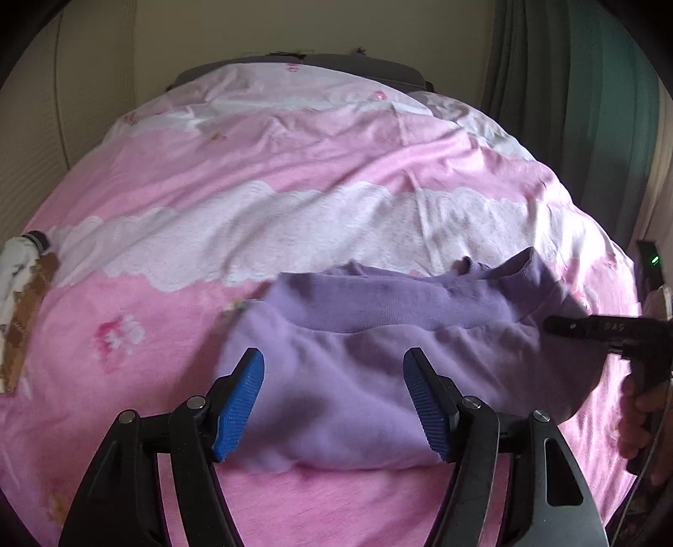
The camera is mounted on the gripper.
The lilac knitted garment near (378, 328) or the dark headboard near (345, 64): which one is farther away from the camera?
the dark headboard
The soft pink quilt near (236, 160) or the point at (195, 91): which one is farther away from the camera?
the point at (195, 91)
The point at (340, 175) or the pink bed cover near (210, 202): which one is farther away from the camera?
the point at (340, 175)
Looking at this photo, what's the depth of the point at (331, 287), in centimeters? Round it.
about 24 cm
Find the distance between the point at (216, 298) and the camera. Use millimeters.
about 242 mm
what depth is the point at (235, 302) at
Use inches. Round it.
about 10 in
